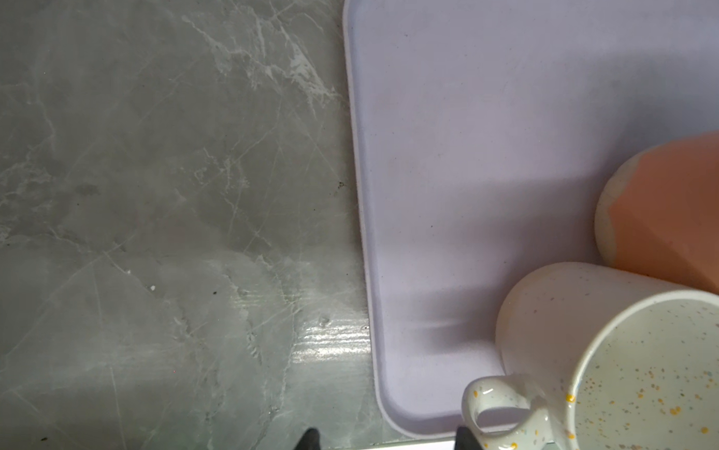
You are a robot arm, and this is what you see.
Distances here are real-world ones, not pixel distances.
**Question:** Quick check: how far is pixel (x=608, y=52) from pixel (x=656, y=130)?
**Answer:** 5.6 cm

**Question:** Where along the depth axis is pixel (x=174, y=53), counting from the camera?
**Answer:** 21.7 cm

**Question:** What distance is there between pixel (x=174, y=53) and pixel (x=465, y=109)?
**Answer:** 17.2 cm

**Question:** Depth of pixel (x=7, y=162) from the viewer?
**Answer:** 22.1 cm

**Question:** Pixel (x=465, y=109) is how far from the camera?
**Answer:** 21.3 cm

